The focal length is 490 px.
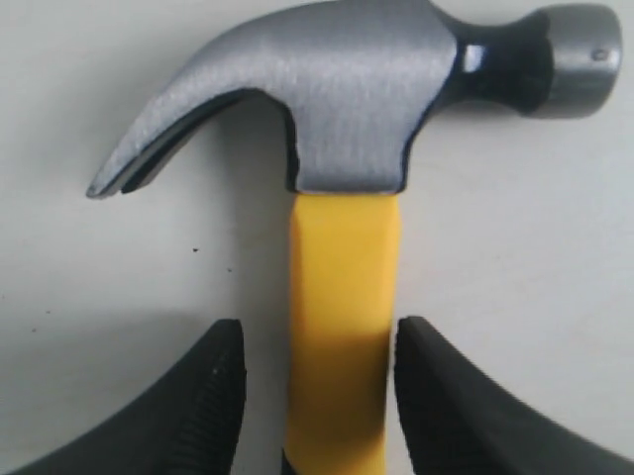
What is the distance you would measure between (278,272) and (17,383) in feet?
0.301

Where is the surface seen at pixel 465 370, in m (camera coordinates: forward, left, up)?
(0.093, -0.028, -0.029)

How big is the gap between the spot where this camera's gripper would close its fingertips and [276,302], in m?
0.029

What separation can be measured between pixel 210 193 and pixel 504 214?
8.3 cm

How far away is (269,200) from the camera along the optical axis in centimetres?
13.9

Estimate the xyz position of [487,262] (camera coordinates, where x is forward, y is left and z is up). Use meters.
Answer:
(0.138, -0.049, -0.013)

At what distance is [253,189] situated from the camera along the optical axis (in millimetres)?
140

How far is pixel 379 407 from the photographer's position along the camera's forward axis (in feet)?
0.346

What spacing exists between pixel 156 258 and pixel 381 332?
7.7cm

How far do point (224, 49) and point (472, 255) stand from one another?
8.9cm

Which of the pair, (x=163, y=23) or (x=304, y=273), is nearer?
(x=304, y=273)

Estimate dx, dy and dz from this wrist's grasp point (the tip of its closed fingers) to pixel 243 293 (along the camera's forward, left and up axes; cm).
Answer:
(2.6, 2.3, 1.1)

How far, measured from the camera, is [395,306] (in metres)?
0.143

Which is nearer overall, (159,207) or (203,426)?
(203,426)

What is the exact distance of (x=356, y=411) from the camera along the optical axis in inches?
4.07

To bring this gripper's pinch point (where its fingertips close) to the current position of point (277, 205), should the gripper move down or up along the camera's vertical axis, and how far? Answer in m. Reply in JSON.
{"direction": "up", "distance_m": 0.037}

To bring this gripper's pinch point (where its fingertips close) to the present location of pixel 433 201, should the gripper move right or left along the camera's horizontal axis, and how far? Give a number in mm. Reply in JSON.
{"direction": "right", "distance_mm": 31}

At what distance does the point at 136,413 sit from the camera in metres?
0.074

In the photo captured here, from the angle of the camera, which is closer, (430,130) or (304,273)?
(304,273)

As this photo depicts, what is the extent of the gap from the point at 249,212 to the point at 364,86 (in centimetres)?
6.5

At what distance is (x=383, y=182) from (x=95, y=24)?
0.323ft

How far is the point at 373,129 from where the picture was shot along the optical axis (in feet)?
0.291

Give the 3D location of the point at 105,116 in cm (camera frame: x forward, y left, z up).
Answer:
(14.0, 6.0, 2.9)

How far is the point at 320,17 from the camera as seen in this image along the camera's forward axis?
0.084 m

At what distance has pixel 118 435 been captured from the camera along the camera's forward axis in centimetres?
6.8
